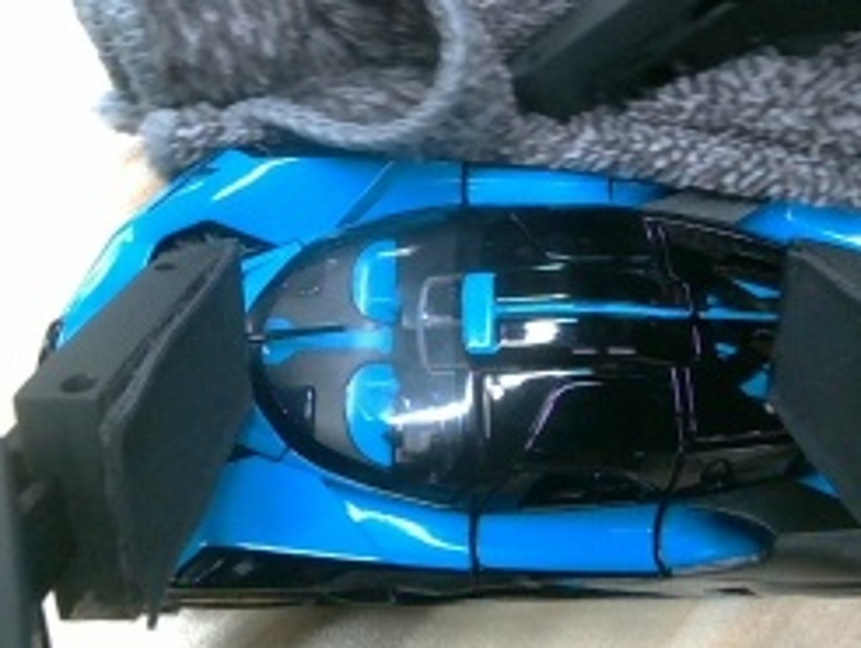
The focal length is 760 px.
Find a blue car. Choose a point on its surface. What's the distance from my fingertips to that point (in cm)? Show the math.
Where the fingertips would meet: pixel (502, 292), depth ≈ 11.4 cm
Blue car: pixel (512, 439), depth ≈ 8.7 cm
Forward = object depth - fingertip depth = 8.7 - 11.4 = -2.7 cm
Right of the fingertips ≈ -0.1 cm
Down from the fingertips ≈ 1.5 cm
Distance = √(forward² + right² + down²) = √((-2.7)² + (-0.1)² + 1.5²) = 3.1 cm
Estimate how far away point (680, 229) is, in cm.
10.1
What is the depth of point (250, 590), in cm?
8.4
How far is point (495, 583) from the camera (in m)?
0.085
